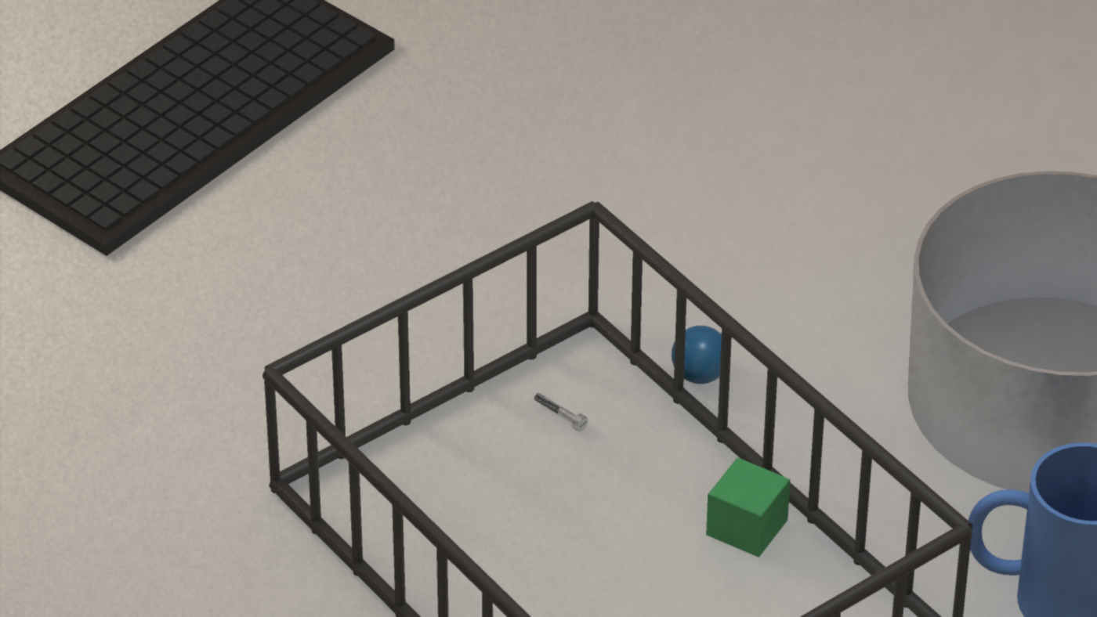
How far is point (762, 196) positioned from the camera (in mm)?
2977

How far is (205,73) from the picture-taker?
3.05m

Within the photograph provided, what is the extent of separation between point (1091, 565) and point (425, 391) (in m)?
0.49

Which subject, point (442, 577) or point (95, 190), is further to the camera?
point (95, 190)

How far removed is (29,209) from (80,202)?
0.04 metres

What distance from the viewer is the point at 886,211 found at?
9.732 ft

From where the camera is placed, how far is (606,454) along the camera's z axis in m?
2.79

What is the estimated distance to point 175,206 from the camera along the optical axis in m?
2.96

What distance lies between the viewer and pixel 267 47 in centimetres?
307.1

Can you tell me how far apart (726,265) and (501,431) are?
0.747ft

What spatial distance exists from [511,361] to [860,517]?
11.46 inches

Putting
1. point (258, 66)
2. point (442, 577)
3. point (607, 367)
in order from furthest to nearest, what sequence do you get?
point (258, 66) → point (607, 367) → point (442, 577)

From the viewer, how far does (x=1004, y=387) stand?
106.33 inches

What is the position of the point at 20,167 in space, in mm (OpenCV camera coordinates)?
(-376, -101, 2972)

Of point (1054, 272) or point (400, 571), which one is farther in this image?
point (1054, 272)

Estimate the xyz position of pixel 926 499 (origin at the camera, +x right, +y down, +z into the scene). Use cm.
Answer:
(23.6, 11.9, 260.3)

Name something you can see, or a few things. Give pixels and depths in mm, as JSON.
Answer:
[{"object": "keyboard", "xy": [184, 113], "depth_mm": 3015}, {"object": "bolt", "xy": [565, 413], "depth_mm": 2803}]

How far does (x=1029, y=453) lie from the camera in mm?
2734
